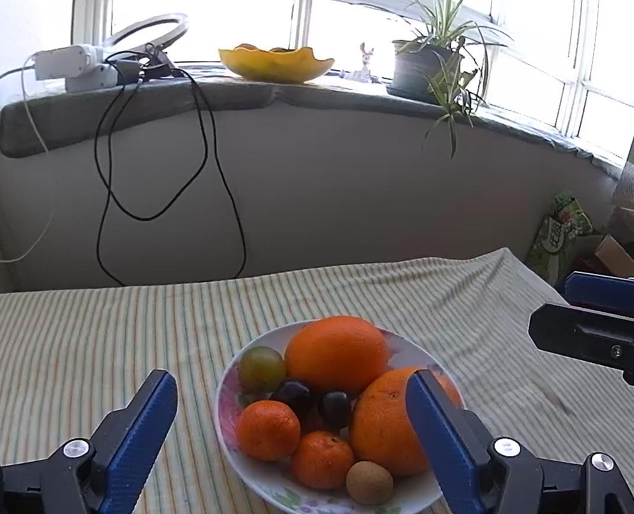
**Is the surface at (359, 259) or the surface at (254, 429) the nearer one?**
surface at (254, 429)

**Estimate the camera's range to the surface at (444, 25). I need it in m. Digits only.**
0.58

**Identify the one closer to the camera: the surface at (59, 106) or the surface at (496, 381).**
surface at (496, 381)

